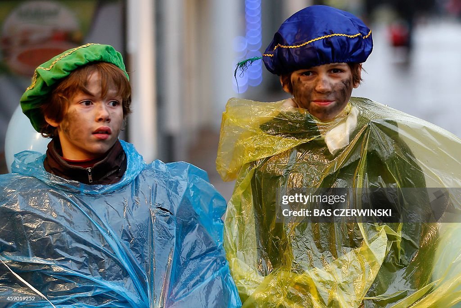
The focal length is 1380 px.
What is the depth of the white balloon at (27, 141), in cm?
535.2
